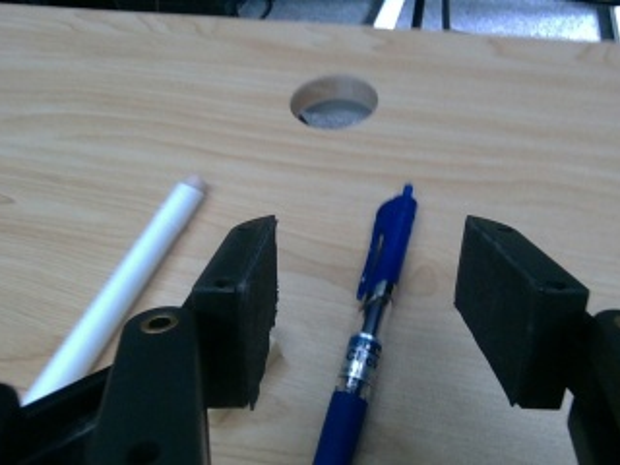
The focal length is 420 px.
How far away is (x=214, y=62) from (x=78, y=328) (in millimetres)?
190

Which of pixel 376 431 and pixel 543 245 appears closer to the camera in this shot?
pixel 376 431

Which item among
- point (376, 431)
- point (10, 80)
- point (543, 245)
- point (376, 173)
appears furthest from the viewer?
point (10, 80)

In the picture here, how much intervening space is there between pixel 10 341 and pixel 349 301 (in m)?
0.13

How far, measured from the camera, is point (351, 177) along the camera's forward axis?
201 millimetres

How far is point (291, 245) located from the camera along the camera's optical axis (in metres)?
0.18

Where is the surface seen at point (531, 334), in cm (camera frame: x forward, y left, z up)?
(7.2, -3.9, -1.8)

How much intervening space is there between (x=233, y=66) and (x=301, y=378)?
206mm

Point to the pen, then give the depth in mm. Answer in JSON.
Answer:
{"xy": [372, 320], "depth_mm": 147}

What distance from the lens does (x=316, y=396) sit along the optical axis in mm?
142

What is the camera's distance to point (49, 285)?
0.18 m

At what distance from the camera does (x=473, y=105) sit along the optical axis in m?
0.22

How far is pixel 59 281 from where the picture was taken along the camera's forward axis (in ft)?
0.60

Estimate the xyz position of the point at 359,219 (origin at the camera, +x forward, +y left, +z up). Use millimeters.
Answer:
(185, -22, 6)

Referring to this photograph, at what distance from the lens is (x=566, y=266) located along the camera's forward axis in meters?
0.16

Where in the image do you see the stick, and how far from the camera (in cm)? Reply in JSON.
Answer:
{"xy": [124, 281], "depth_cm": 16.7}

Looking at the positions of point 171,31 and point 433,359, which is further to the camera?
point 171,31

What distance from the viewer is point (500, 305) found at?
8.2cm

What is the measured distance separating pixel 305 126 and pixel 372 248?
0.09m
